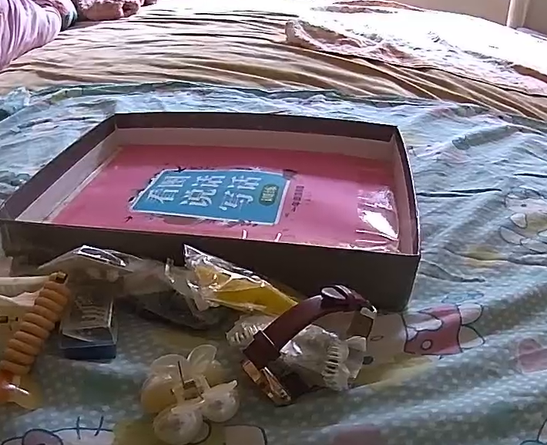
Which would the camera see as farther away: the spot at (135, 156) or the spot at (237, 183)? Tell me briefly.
I think the spot at (135, 156).
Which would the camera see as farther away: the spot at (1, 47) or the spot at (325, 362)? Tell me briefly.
I think the spot at (1, 47).
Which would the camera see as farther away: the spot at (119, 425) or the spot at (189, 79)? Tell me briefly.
I think the spot at (189, 79).
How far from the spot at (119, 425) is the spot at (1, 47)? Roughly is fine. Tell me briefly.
Looks like 114 centimeters.
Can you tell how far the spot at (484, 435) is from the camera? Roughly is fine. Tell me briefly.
Estimated at 20 centimeters.
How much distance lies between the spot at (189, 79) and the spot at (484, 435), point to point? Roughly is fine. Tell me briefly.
Roughly 68 centimeters in a straight line.
